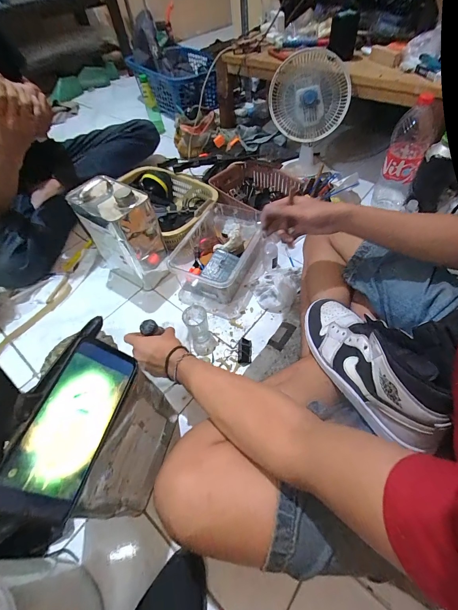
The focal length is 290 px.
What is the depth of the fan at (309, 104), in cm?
89.5
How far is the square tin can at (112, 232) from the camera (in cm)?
70.8
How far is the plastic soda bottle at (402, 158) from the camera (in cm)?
75.9
